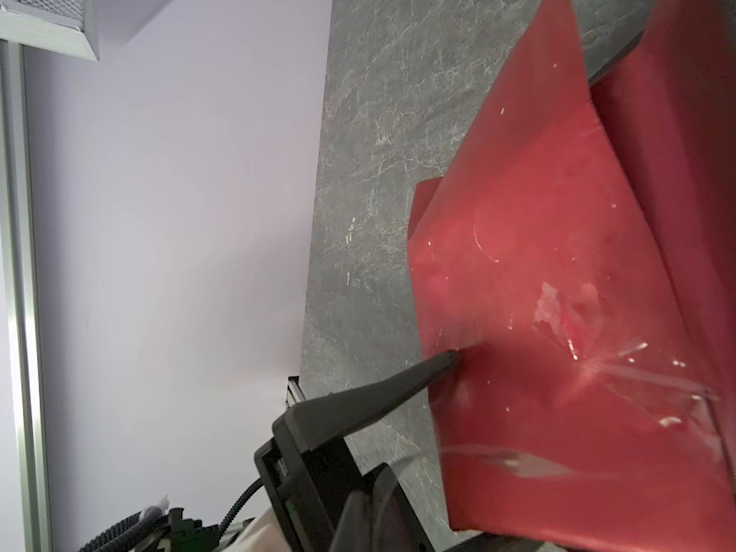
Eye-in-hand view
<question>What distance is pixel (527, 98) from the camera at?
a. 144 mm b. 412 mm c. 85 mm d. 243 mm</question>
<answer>a</answer>
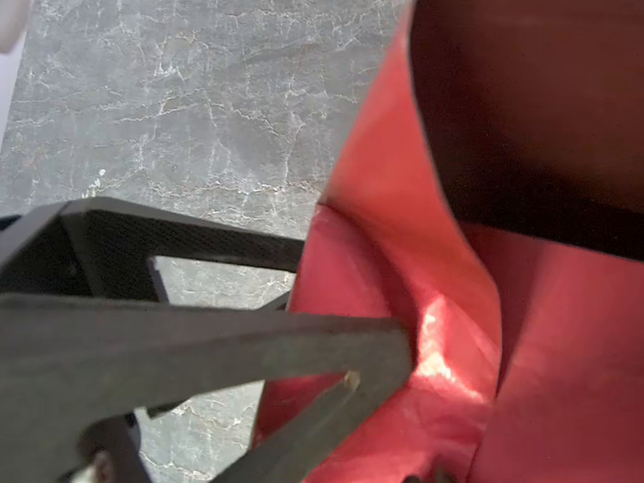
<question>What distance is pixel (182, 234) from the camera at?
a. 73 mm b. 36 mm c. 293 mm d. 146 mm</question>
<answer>d</answer>
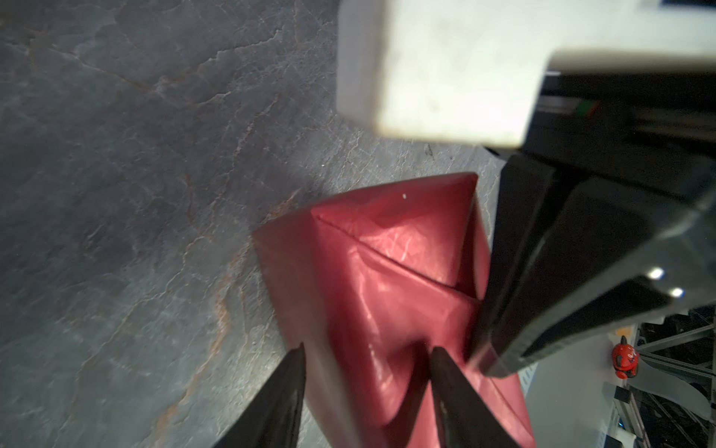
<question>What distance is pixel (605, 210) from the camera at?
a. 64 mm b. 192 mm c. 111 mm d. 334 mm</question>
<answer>a</answer>
